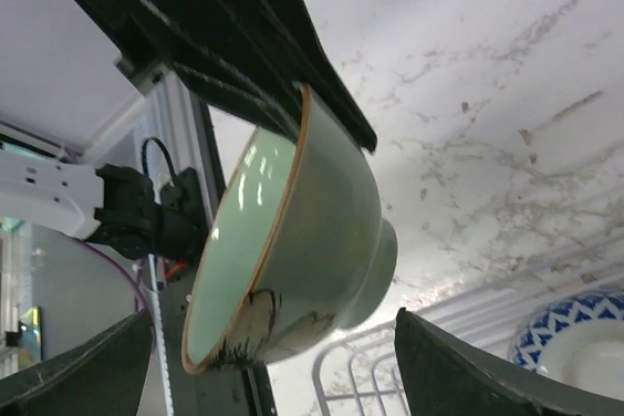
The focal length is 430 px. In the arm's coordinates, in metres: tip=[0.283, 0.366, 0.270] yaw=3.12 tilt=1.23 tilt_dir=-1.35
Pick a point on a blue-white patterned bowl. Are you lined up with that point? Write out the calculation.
Blue-white patterned bowl: pixel (579, 342)
Where the gripper would land if it went straight down: (272, 323)
Error right in the image ~ 0.087 m
Error up in the image ~ 0.002 m
Image right, in the arm's axes = (cos(yaw), sin(yaw)) = (cos(3.12), sin(3.12)) = (-1.000, 0.022)
Image up, in the arm's axes = (-sin(yaw), cos(yaw)) = (-0.022, -1.000)
Move = error right * image right + error up * image up = 0.087 * (-1.000, 0.022) + 0.002 * (-0.022, -1.000) = (-0.087, 0.000) m
Goal = tip + move = (0.283, 0.366) + (-0.087, 0.000) = (0.196, 0.366) m
Distance to move = sqrt((-0.087)**2 + 0.000**2) = 0.087 m
Lined up (within 0.02 m)? 0.087 >= 0.02, so no
